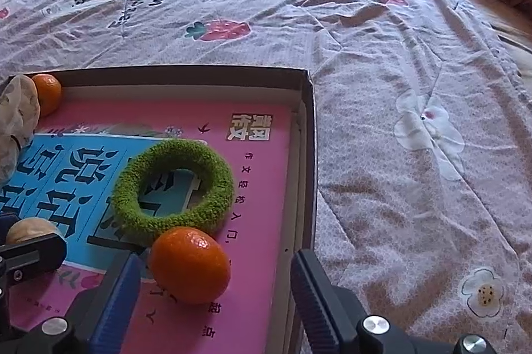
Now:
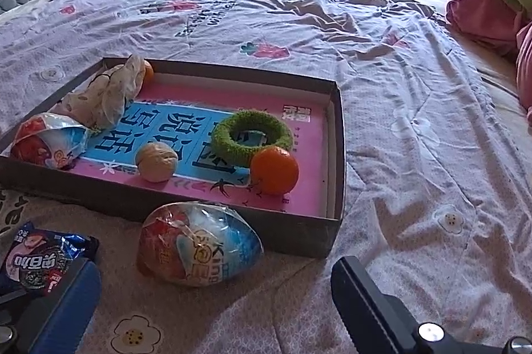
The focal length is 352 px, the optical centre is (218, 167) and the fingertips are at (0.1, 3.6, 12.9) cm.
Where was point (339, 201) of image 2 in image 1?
[290, 345]
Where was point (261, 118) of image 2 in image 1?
[186, 153]
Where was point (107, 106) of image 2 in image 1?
out of view
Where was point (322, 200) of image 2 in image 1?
[276, 311]
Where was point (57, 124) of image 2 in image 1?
out of view
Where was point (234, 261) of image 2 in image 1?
out of view
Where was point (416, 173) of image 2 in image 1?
[436, 216]
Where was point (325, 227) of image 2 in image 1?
out of view
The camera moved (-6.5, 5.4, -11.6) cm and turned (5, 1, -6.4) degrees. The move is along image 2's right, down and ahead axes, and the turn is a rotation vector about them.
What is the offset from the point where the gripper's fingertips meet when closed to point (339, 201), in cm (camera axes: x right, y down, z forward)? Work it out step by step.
Match in image 1: (290, 345)
Lens distortion: noticeable, but triangulation still works here
With the camera's turn undone = (290, 345) rotated by (-5, -1, 6.4) degrees = (264, 392)
Shift in y = 392 − 201 = 191 px
Pixels from centre = 392 − 167 = 225 px
Depth = (focal length × move down − pixels from centre × move ahead) / shift = (352 × 5.4 − 225 × (-11.6)) / 191 = (1900.8 − (-2610)) / 191 = 4510.8 / 191 = 23.6 cm
Right of the camera ≈ 8.5 cm
Down from the camera ≈ 2.4 cm
From the fingertips = (right, down, depth) − fingertips = (8.5, 2.4, 23.6) − (0.1, 3.6, 12.9) = (8.4, -1.2, 10.7) cm
Would the fingertips close on that exact spot? no
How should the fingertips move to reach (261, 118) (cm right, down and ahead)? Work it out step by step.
Match in image 1: (186, 153)
Lens distortion: small
With the camera's turn undone = (186, 153) rotated by (-5, -1, 6.4) degrees = (180, 180)
Shift in x = 180 − 261 = -81 px
Pixels from centre = 180 − 218 = -38 px
Depth = (focal length × move right − pixels from centre × move ahead) / shift = (352 × (-6.5) − (-38) × (-11.6)) / (-81) = (-2288 − 440.8) / (-81) = -2728.8 / (-81) = 33.7 cm
Right of the camera = (x − centre x) × depth / focal length = (261 − 218) × 33.7 / 352 = 4.1 cm
Down from the camera = (y − centre y) × depth / focal length = (118 − 167) × 33.7 / 352 = -4.7 cm
From the fingertips = (right, down, depth) − fingertips = (4.1, -4.7, 33.7) − (0.1, 3.6, 12.9) = (4.0, -8.3, 20.8) cm
Would the fingertips close on that exact spot? no
